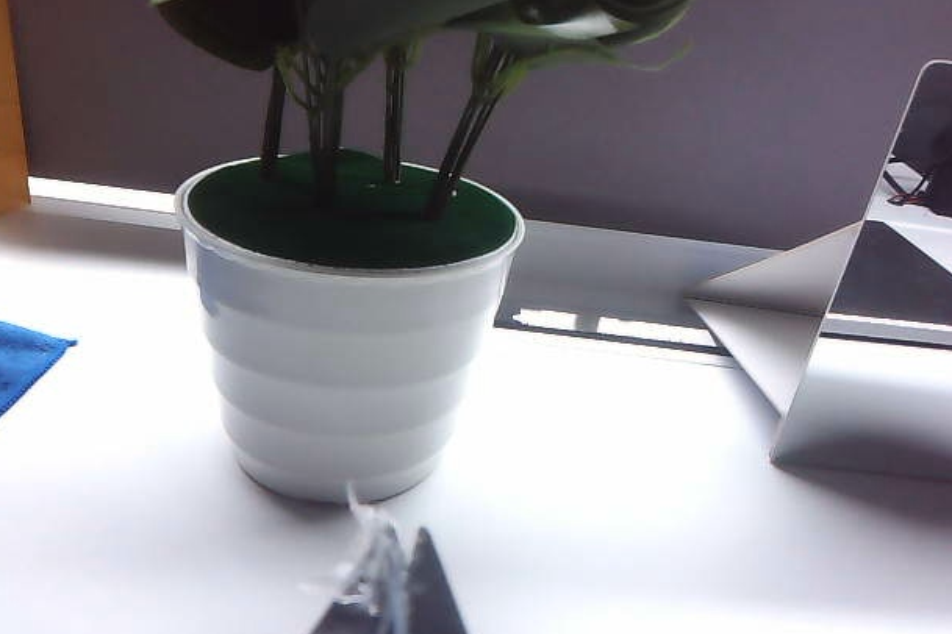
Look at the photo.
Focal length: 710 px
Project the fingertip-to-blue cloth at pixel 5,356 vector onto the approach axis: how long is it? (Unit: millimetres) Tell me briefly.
265 millimetres from the fingertips.
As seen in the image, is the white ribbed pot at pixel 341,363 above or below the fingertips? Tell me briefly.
In the image, the white ribbed pot at pixel 341,363 is above the fingertips.
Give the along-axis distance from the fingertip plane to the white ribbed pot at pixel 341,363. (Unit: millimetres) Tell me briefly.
Roughly 173 millimetres.
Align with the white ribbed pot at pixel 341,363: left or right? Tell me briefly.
My answer: left.
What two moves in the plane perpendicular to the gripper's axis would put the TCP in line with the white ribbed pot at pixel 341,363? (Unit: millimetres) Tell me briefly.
It's 46 millimetres left and 96 millimetres down.
